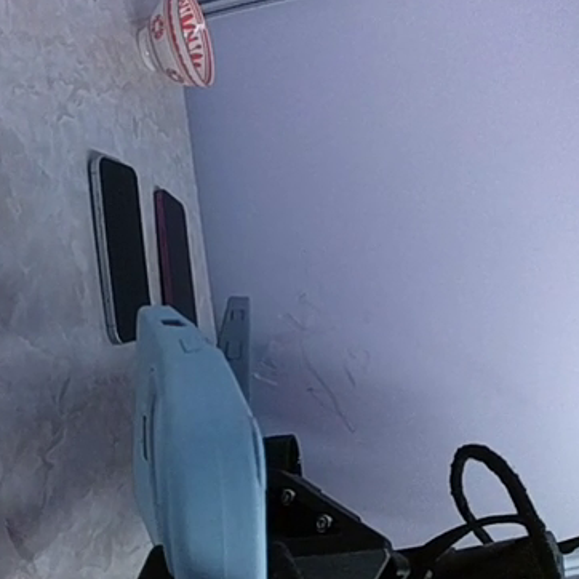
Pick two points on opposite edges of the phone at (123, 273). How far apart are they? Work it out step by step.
Physical span ≈ 14.6 cm
Opposite edges: (111, 158), (131, 341)
Apparent span = √((131 - 111)² + (341 - 158)²) = 184 px
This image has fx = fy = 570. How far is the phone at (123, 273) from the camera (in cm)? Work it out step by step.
Distance from the camera = focal length · physical span / apparent span = 570 · 14.6 / 184 = 45.2 cm
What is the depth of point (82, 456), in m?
0.355
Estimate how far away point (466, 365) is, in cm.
67.4
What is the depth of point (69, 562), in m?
0.316
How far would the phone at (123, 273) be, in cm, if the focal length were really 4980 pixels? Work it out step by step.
Distance from the camera = focal length · physical span / apparent span = 4980 · 14.6 / 184 = 395.2 cm
